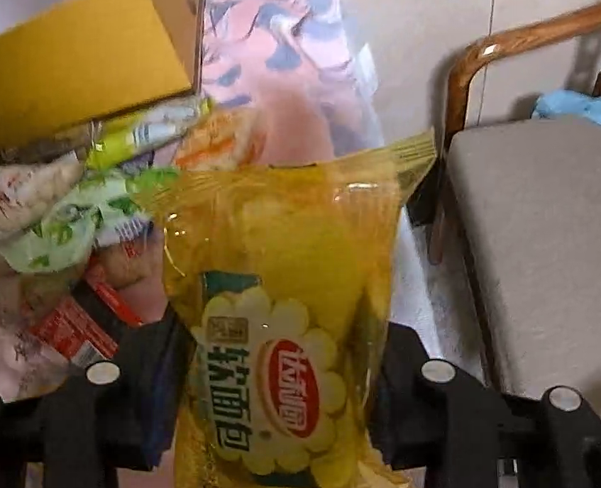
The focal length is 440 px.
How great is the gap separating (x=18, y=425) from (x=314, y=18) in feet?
1.210

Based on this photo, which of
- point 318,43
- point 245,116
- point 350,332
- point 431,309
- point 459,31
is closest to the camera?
point 350,332

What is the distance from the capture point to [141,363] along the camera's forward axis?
0.085 m

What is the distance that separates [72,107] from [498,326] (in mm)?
474

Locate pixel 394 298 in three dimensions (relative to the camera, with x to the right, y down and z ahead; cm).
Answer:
(4.9, 2.9, 22.2)

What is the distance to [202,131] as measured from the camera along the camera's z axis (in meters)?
0.263

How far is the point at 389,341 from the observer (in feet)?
0.308

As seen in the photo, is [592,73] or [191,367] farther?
[592,73]

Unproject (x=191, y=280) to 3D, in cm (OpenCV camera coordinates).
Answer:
(-2.4, 0.9, 9.6)

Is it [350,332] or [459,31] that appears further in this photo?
[459,31]

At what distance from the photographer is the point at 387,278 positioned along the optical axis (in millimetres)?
89

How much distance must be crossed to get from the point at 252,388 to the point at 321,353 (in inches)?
0.68

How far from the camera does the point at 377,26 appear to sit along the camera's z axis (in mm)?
567

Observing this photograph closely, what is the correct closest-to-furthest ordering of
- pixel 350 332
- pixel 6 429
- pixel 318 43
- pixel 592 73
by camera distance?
pixel 6 429 < pixel 350 332 < pixel 318 43 < pixel 592 73

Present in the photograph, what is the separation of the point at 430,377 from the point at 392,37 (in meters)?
0.612

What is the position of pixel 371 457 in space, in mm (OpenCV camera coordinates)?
(17, 52, 96)

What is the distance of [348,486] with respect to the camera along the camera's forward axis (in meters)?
0.095

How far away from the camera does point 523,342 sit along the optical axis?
0.426 meters

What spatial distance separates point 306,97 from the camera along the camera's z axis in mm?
298

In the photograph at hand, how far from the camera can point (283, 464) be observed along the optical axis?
3.68 inches

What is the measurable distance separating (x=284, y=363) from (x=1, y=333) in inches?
10.24

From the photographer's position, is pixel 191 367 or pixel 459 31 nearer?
pixel 191 367

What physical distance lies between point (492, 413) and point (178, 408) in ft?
0.233
